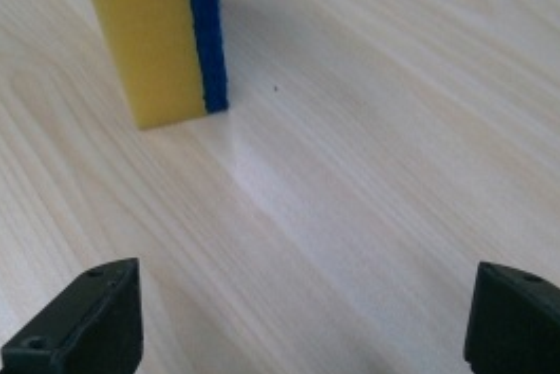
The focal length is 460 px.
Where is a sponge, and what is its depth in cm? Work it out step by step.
Location: (161, 30)
Edges: (116, 63), (223, 54)
Size in pixels = sqrt((223 - 116)**2 + (63 - 54)**2) = 107 px
Physical size ~ 3.2 cm
Distance from the camera = focal length * physical size / size in pixels = 460 * 3.2 / 107 = 13.8 cm
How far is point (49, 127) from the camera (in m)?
0.164
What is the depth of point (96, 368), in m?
0.073
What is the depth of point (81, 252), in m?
0.144
